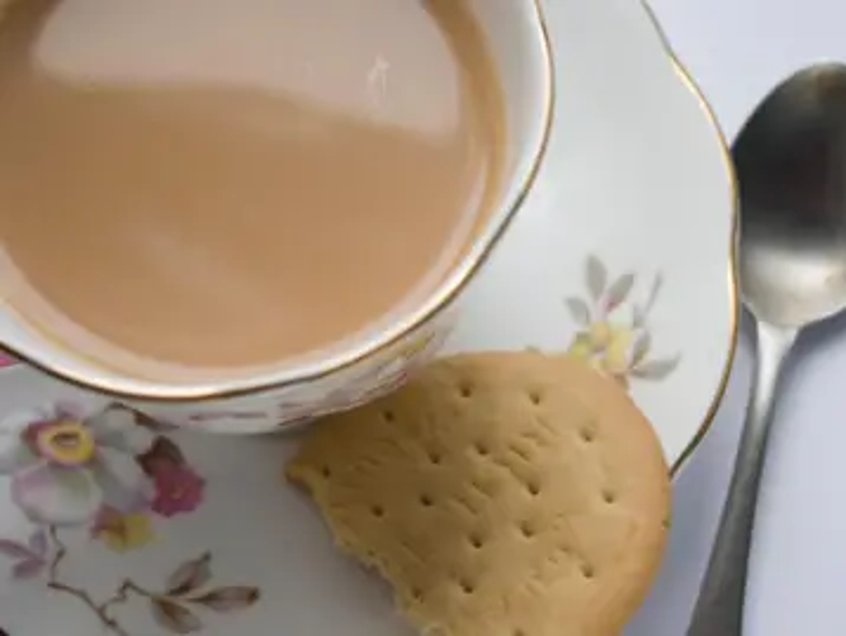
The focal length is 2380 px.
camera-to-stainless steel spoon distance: 16.8 inches.
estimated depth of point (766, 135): 16.9 inches.
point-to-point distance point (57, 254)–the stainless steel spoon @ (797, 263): 5.2 inches.
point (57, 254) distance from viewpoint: 14.9 inches.
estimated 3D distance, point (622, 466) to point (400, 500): 1.5 inches.
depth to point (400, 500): 15.2 inches.
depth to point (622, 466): 14.9 inches.
